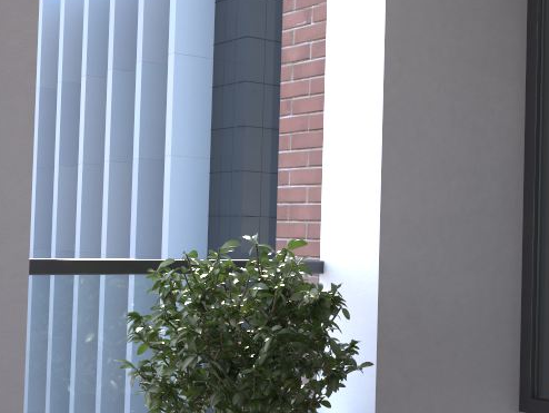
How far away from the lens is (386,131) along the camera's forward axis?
3591 millimetres

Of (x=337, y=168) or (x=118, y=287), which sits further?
(x=337, y=168)

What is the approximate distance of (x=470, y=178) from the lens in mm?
3847

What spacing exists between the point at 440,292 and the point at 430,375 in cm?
32

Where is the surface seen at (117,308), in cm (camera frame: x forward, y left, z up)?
(336, 52, -34)

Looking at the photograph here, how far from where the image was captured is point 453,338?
379 cm

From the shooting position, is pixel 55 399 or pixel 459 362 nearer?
pixel 55 399

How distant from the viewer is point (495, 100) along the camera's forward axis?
3.93 m

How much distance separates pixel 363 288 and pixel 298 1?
48.7 inches

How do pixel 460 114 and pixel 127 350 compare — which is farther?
pixel 460 114

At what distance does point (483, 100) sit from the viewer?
3.89 meters

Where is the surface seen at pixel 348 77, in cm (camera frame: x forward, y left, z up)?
(375, -28, 49)

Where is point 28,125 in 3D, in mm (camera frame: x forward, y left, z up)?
(2823, 688, 228)

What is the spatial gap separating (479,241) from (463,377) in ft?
1.77

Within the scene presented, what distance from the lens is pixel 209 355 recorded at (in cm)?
289

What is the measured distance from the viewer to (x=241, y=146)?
64036mm

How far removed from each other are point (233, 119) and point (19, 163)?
6236cm

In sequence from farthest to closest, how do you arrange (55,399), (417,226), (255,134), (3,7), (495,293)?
(255,134) > (495,293) > (417,226) > (55,399) > (3,7)

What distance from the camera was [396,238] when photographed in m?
3.62

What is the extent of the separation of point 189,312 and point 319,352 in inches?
15.4

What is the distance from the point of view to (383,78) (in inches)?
141

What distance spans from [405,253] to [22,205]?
1.46 m

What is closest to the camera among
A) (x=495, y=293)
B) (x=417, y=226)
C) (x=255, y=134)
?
(x=417, y=226)
